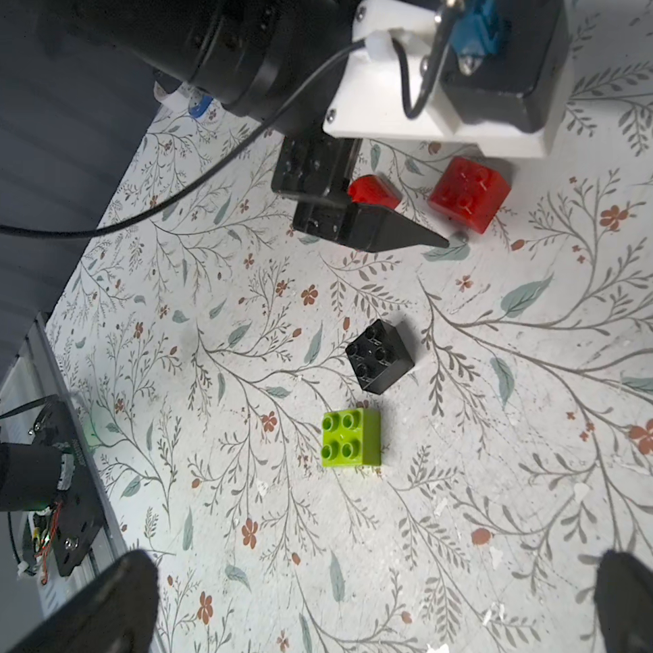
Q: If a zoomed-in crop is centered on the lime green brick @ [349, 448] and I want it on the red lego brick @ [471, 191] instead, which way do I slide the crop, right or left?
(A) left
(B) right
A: (B)
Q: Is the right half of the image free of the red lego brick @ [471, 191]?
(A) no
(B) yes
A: (A)
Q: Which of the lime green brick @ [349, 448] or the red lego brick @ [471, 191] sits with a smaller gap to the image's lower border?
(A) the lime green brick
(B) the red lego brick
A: (A)
